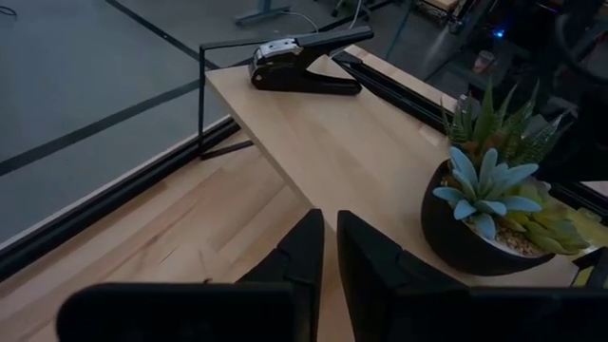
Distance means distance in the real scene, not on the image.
distance between the point at (459, 238) and the point at (136, 198): 370 millimetres.
distance from camera to the point at (60, 173): 1342 millimetres.
the point at (62, 162) ↔ the point at (143, 181) distance: 1332 millimetres.
the point at (62, 162) depth: 1379 millimetres.
